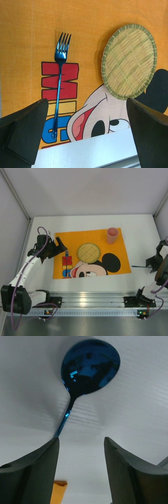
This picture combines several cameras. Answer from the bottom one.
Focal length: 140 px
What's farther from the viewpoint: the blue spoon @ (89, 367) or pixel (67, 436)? pixel (67, 436)
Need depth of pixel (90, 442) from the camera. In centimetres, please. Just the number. 17.2
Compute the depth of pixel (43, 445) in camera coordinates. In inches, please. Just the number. 4.6
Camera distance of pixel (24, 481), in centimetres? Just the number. 6.3
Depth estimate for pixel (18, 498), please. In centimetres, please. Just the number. 6.2
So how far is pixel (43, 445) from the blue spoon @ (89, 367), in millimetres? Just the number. 75
